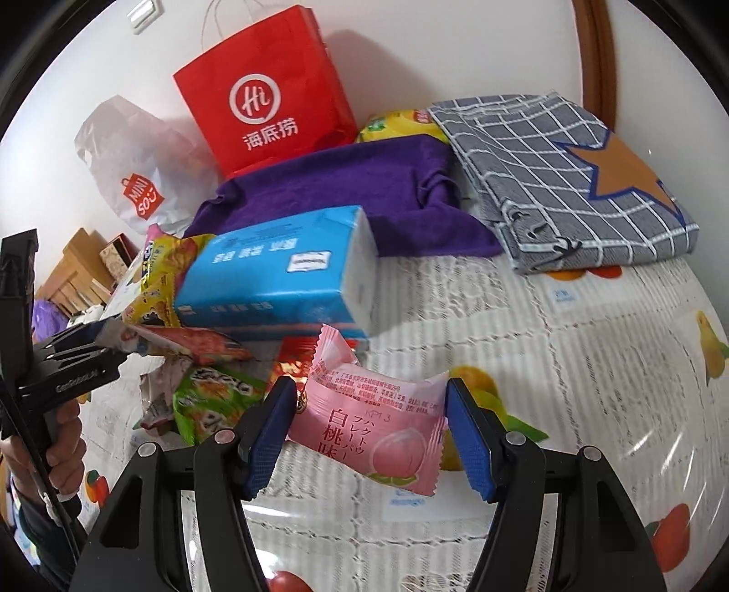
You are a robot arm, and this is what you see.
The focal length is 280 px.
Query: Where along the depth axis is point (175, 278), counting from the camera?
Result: I'd estimate 0.20 meters.
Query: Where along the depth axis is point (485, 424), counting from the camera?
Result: I'd estimate 0.08 meters.
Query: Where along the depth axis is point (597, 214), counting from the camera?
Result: I'd estimate 0.18 meters.
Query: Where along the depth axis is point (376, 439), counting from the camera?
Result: I'd estimate 0.10 meters.
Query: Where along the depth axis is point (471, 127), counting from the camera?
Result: I'd estimate 0.28 meters.
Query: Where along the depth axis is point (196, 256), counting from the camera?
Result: I'd estimate 0.23 meters.
